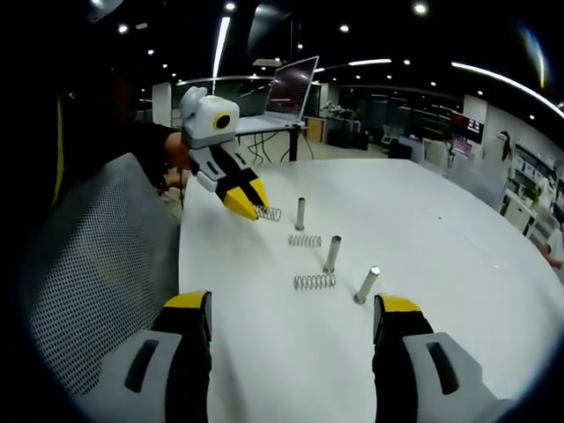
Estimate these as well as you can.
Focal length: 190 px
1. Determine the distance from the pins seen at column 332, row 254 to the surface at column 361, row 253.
~3.2 inches.
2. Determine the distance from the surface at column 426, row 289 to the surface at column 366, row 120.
~214.9 inches.
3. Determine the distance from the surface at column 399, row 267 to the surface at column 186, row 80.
~244.6 inches.
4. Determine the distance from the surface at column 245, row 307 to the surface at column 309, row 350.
~3.5 inches.
